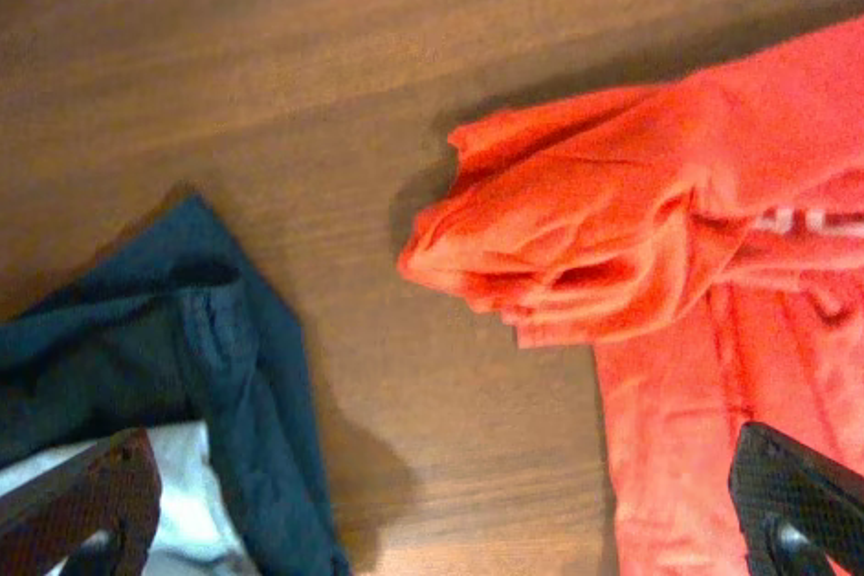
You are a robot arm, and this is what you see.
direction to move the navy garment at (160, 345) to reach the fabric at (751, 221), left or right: right
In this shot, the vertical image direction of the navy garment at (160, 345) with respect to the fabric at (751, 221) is down.
